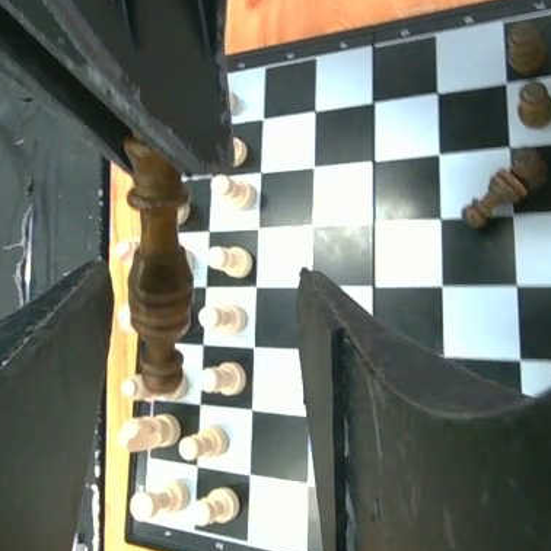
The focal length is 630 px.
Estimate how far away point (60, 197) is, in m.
0.446
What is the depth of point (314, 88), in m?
0.344
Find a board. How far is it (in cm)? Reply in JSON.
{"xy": [376, 126], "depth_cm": 32.1}
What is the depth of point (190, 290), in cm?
15.9
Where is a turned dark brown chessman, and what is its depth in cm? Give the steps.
Location: (162, 280)
Endpoints: (131, 267), (188, 265)
Size in the image = √((188 − 131)² + (267 − 265)²) = 57 px
Real size ≈ 1.4 cm
Depth = focal length × real size ÷ size in the image = 630 × 1.4 ÷ 57 = 15.5 cm
